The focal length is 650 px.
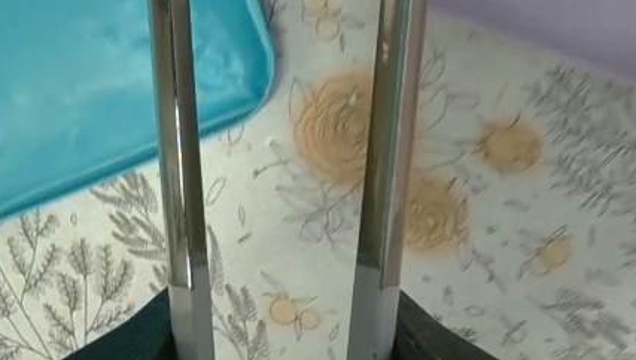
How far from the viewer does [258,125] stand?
237 mm

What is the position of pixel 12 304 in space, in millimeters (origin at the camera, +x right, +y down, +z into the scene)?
(-127, 52, 259)

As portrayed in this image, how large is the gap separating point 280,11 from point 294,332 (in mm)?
124

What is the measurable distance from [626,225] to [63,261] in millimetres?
217

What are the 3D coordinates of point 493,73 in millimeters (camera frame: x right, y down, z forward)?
(61, -37, 230)

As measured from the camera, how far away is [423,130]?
236 mm

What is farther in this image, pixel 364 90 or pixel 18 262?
pixel 18 262

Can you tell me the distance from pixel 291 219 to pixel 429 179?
0.176 ft

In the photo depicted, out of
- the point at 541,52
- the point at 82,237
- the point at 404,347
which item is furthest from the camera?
the point at 82,237

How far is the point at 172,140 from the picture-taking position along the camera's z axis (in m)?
0.096

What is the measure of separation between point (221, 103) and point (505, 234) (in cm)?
11.6

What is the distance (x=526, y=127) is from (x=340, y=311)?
3.88 inches

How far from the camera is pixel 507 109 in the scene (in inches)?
9.15

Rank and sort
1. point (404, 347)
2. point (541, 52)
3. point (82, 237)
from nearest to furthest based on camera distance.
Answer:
point (404, 347) → point (541, 52) → point (82, 237)

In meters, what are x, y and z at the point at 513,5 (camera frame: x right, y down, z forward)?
(0.065, -0.058, 0.220)

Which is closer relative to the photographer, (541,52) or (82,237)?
(541,52)

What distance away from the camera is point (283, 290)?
25.3 centimetres

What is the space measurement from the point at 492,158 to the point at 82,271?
16.5 centimetres

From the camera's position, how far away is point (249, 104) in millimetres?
233

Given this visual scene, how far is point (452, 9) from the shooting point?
0.219 meters

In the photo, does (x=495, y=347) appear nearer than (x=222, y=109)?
No

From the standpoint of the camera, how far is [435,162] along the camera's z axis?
0.782 ft

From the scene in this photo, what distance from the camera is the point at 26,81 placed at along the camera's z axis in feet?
0.763
